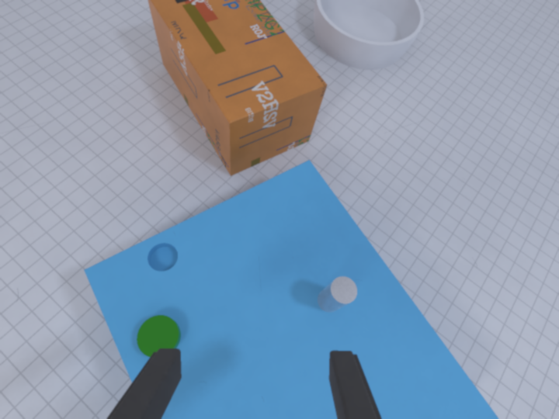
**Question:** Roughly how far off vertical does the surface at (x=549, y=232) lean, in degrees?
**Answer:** 90°

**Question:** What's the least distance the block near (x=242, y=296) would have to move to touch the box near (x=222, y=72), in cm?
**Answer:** 4.4 cm

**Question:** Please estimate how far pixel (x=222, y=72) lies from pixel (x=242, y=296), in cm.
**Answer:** 16.1 cm

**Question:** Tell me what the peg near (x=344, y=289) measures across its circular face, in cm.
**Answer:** 1.4 cm

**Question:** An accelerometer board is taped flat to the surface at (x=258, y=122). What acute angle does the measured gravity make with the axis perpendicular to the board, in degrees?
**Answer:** 90°

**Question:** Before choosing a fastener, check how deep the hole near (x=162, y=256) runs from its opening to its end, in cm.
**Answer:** 0.7 cm

